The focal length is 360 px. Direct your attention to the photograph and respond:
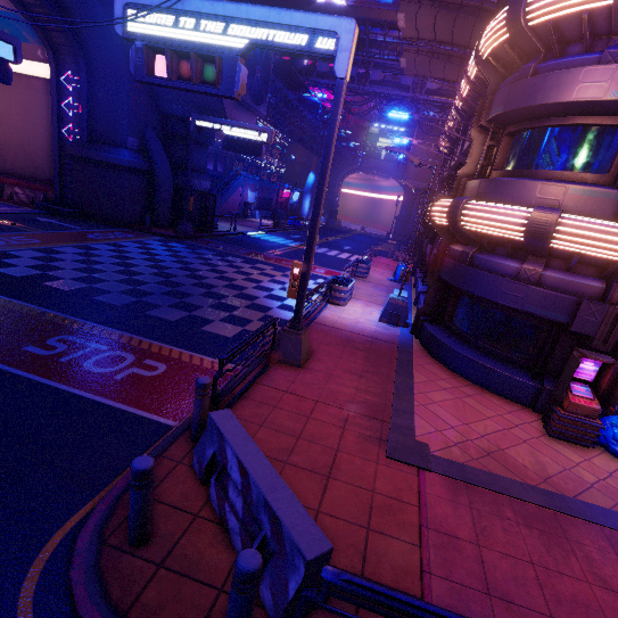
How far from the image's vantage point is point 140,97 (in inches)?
929

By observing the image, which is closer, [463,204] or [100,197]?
[463,204]

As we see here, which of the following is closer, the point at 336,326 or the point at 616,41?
the point at 616,41

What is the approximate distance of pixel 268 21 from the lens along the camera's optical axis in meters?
7.64

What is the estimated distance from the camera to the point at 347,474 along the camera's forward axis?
559 cm

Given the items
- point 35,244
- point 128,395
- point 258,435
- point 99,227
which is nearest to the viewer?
point 258,435

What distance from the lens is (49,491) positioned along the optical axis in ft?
15.2

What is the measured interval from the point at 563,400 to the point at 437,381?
9.35 ft

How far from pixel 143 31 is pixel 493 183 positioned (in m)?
9.01

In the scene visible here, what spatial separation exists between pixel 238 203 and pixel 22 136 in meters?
21.5

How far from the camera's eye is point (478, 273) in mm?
9898

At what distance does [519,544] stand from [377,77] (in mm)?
37220

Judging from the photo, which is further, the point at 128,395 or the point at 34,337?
the point at 34,337

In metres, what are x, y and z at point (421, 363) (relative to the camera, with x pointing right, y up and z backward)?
(3.38, -1.66, -10.65)

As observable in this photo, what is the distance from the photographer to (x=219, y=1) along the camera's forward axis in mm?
7801

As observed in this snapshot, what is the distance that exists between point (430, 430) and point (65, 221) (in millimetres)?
23696

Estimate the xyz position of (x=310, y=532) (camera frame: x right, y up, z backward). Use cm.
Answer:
(2, -219, -346)

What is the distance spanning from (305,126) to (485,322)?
3812cm

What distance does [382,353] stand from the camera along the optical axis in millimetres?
10873

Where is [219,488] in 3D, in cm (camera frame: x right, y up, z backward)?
(-111, -225, -446)

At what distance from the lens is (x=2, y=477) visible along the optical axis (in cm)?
473

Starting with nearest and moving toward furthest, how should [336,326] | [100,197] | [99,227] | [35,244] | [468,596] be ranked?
[468,596] → [336,326] → [35,244] → [99,227] → [100,197]

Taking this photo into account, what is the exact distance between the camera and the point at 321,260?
27.4 metres
